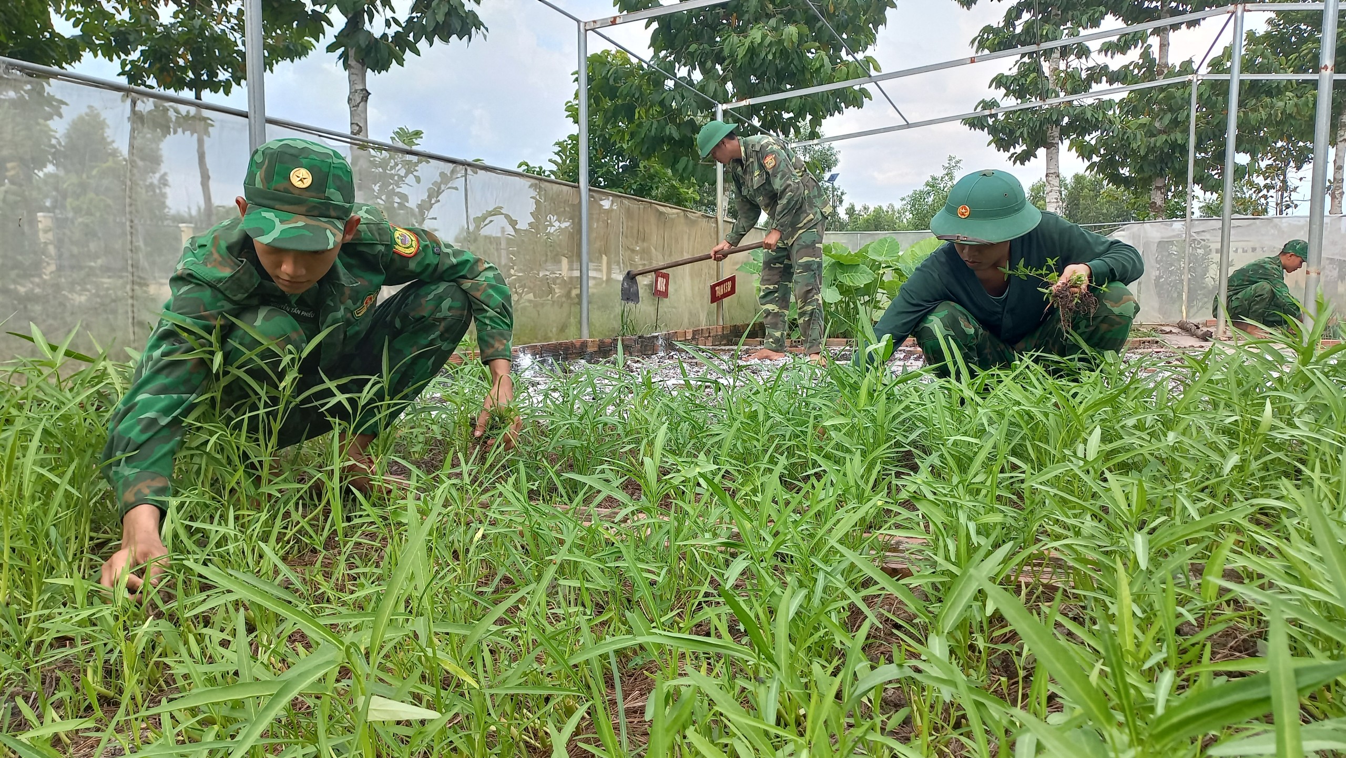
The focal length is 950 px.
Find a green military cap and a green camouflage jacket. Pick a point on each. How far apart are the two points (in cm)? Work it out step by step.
Green military cap: pixel (298, 195), depth: about 193.8 cm
Green camouflage jacket: pixel (245, 288), depth: about 200.4 cm
Gap across the image: about 22.8 cm
Depth gap = 200.4 - 193.8 = 6.6 cm
Total distance = sqrt(gap across the image^2 + depth gap^2) = sqrt(22.8^2 + 6.6^2) = 23.7 cm
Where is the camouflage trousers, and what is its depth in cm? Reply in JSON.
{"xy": [353, 370], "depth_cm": 243.2}
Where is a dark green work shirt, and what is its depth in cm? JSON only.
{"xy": [1019, 291], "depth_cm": 290.7}
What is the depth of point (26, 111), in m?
3.25
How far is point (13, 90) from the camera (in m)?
3.20
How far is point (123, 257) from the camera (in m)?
3.59
